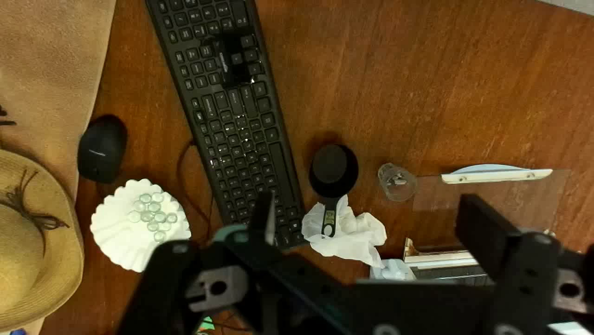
(1) Depth estimate for the straw hat near (x=32, y=242), please. Measure in cm. No need to be exact.
Solution: roughly 51 cm
(2) Depth estimate for the white scalloped bowl near (x=135, y=228), please. Measure in cm. No need to be exact.
Solution: roughly 57 cm
(3) Depth estimate for the black keyboard near (x=232, y=116), please. Measure in cm. No need to be exact.
Solution: roughly 50 cm
(4) Depth estimate for the mouse near (x=102, y=149), please. Measure in cm. No need to be exact.
Solution: roughly 50 cm
(5) Depth estimate for the spot at (x=262, y=176), please. Measure in cm. No need to be exact.
Solution: roughly 54 cm
